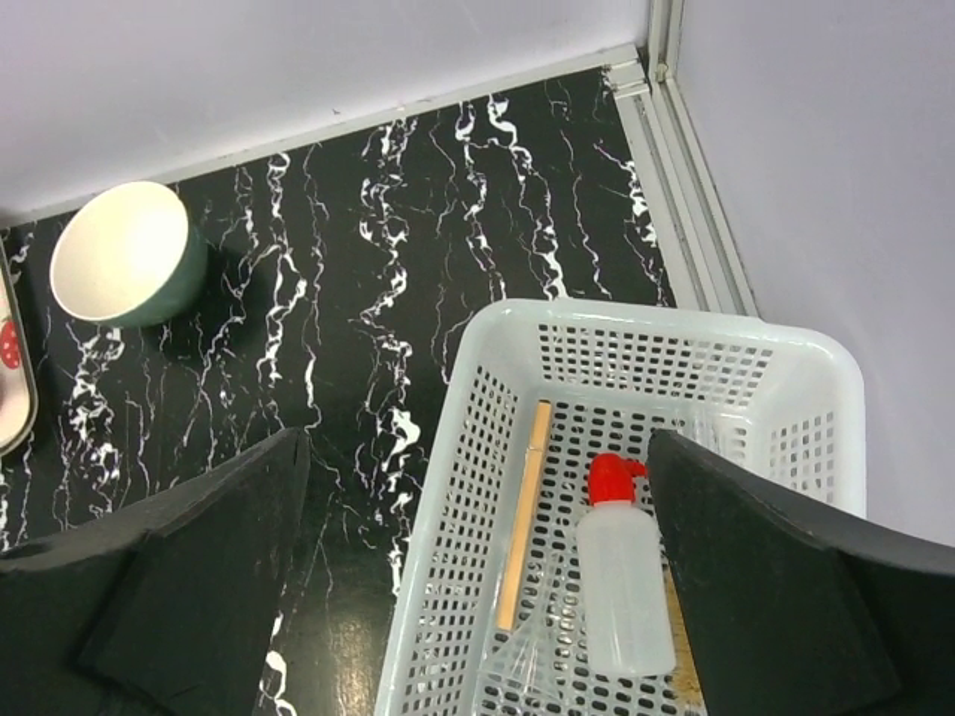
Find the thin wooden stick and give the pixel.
<525, 515>

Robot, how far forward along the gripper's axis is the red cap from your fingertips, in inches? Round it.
5 inches

